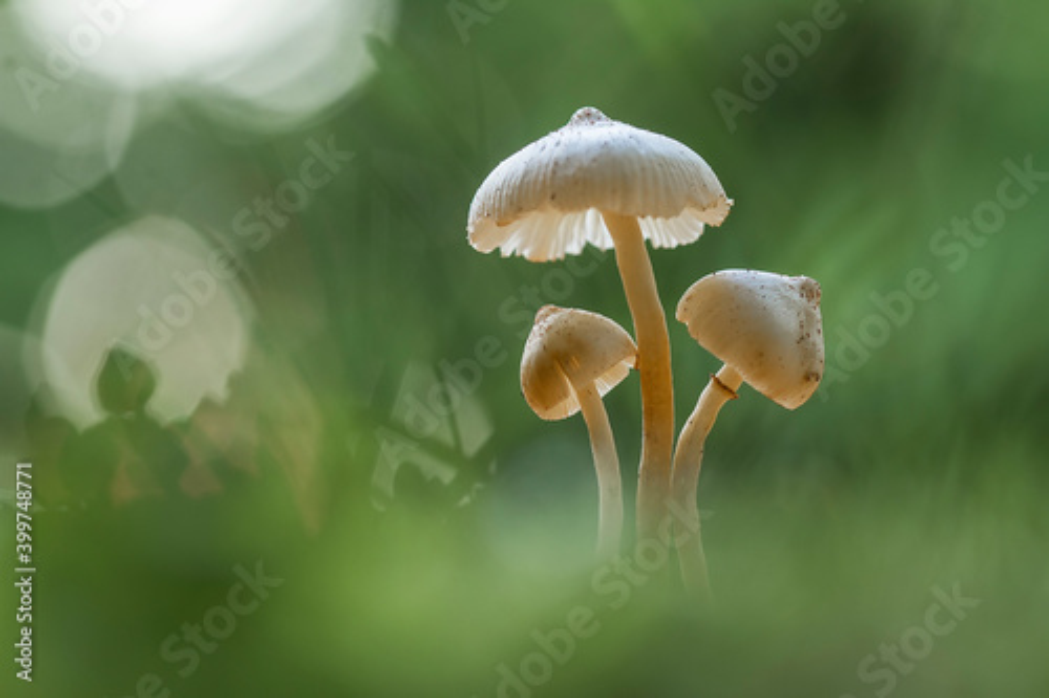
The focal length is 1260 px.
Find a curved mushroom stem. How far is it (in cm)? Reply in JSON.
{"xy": [649, 369], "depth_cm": 15.9}
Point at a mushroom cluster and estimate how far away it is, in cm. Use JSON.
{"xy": [594, 351], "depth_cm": 15.8}
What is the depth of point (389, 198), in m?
0.211
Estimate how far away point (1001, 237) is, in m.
0.183
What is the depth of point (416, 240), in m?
0.209
